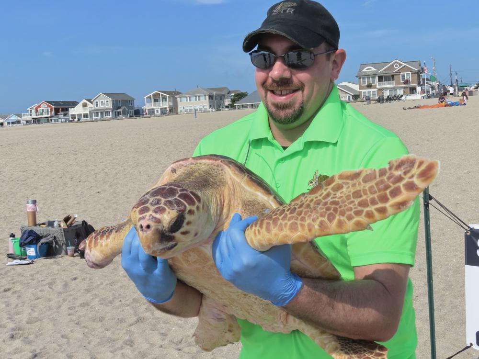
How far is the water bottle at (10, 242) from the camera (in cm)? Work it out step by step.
Edges: (12, 232), (11, 253)
True span: about 31.0 cm
Span in pixels = sqrt((12 - 11)^2 + (253 - 232)^2) = 21 px
Focal length: about 430 px
Depth = focal length * true span / span in pixels = 430 * 31.0 / 21 = 634.8 cm
